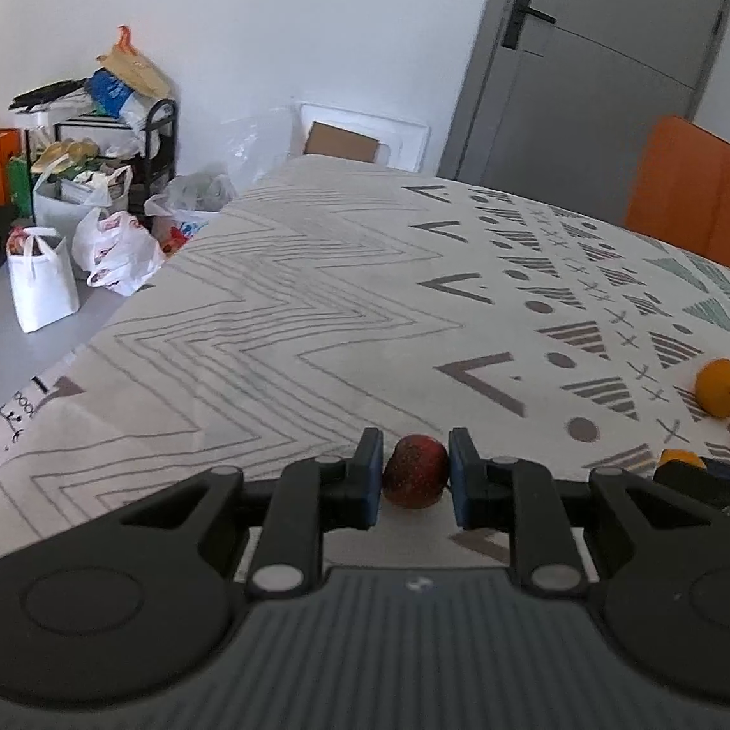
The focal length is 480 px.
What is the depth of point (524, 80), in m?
1.437
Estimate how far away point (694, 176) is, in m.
0.700
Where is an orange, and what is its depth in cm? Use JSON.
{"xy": [722, 383], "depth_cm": 24.4}
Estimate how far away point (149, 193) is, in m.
1.406
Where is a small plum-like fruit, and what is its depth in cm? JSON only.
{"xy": [417, 472], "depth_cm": 12.7}
